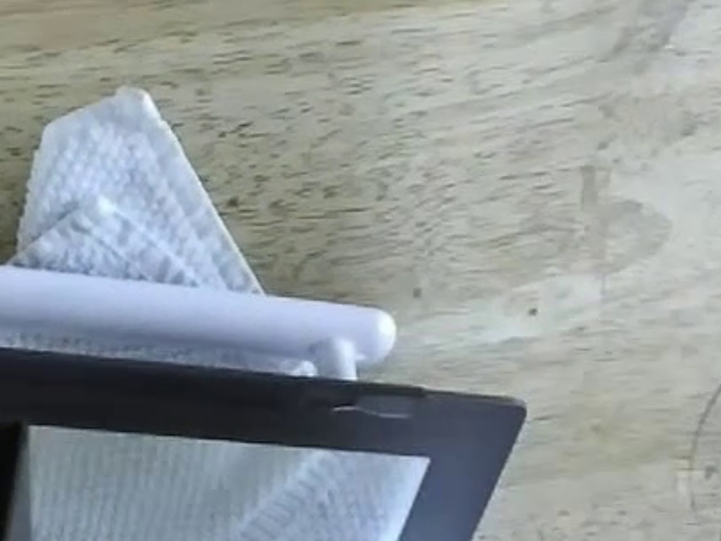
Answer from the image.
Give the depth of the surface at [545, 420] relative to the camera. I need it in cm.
approximately 51.6 cm

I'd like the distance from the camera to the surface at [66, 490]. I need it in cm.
approximately 44.1 cm

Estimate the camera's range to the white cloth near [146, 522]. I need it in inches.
approximately 17.9 in

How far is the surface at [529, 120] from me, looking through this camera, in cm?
approximately 47.1 cm

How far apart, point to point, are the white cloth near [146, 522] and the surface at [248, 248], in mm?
approximately 103 mm

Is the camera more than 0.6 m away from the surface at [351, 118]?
no

